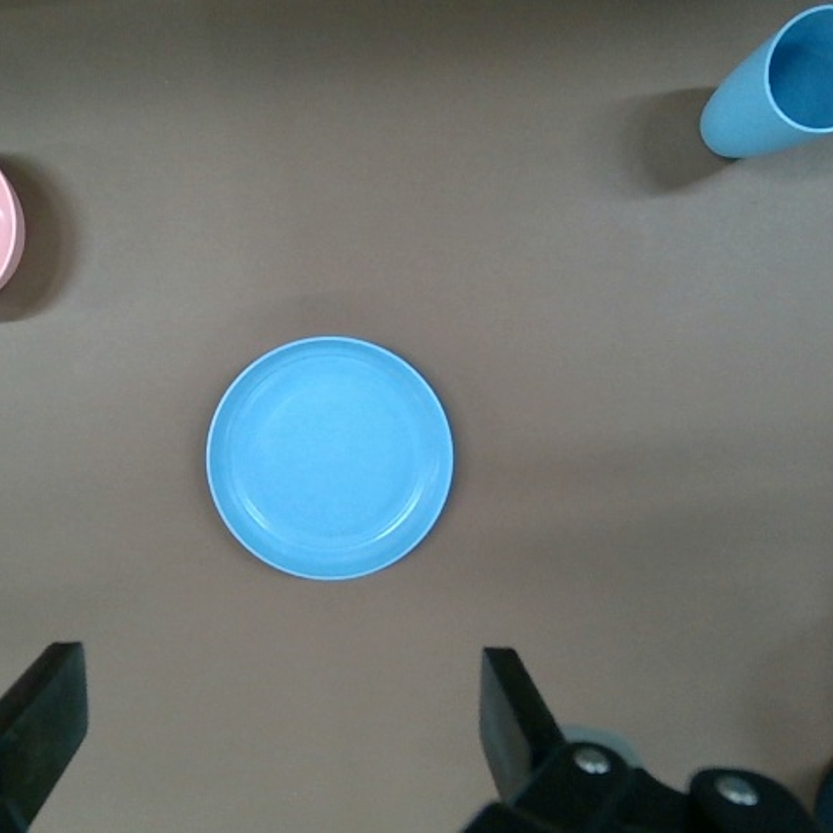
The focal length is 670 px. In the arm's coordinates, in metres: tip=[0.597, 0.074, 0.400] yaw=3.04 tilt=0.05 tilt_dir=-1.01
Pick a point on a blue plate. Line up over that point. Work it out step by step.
Blue plate: at (332, 443)
Spot straight below the gripper: (331, 454)
Offset right in the image: about 0.001 m
Offset up in the image: about 0.009 m
Image right, in the arm's axes = (cos(yaw), sin(yaw)) = (cos(3.04), sin(3.04)) = (-0.995, 0.101)
Image up, in the arm's axes = (-sin(yaw), cos(yaw)) = (-0.101, -0.995)
Move = offset right * image right + offset up * image up = 0.001 * (-0.995, 0.101) + 0.009 * (-0.101, -0.995) = (-0.002, -0.009) m
Target = tip + move = (0.597, 0.074) + (-0.002, -0.009) = (0.595, 0.065) m
Length of the move = sqrt((-0.002)^2 + (-0.009)^2) = 0.009 m
Lined up before the move (within 0.02 m)? 0.009 < 0.02, so yes
